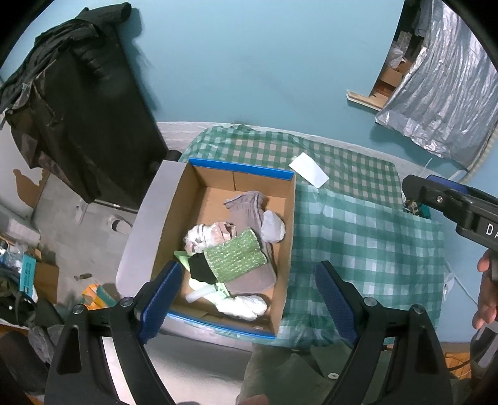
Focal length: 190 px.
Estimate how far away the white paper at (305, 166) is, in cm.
92.7
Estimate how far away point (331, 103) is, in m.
0.719
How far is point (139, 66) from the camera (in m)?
0.610
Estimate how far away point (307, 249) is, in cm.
41.5
